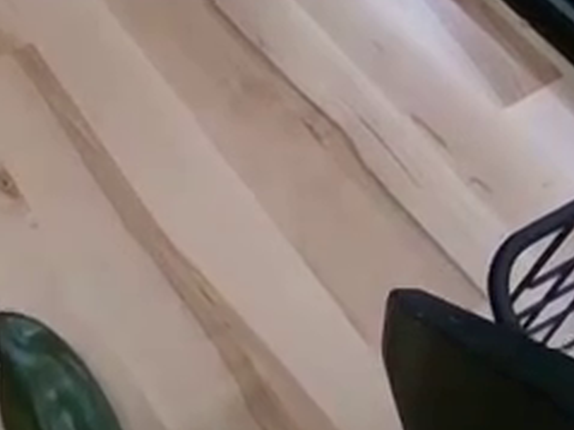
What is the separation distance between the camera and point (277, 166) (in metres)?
0.362

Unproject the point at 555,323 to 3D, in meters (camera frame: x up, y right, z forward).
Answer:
(-0.039, 0.096, 0.310)

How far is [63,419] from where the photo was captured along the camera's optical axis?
257 mm

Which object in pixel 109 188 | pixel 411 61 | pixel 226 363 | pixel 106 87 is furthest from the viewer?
pixel 411 61

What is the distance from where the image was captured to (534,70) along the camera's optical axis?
0.418 metres

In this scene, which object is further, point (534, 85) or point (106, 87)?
point (534, 85)

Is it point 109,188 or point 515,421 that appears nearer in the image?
point 515,421

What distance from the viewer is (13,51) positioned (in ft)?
1.205

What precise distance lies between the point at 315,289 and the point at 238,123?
89 millimetres

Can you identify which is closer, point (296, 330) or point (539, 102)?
point (296, 330)

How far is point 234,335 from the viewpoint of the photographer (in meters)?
0.319

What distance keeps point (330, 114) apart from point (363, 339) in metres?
0.113

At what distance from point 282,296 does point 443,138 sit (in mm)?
117

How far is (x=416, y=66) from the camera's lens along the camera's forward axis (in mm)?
407

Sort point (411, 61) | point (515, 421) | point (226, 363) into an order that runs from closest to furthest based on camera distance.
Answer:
point (515, 421) → point (226, 363) → point (411, 61)

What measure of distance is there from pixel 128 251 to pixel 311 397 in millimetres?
95

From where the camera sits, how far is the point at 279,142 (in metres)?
0.369

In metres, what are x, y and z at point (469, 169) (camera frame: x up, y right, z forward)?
(0.021, 0.081, 0.381)

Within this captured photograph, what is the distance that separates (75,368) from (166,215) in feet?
0.299

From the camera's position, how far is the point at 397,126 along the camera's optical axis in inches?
15.21

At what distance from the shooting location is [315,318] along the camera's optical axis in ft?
1.083

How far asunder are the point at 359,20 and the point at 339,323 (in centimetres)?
16.8

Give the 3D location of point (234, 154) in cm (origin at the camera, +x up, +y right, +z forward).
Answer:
(2.8, -2.5, 36.1)
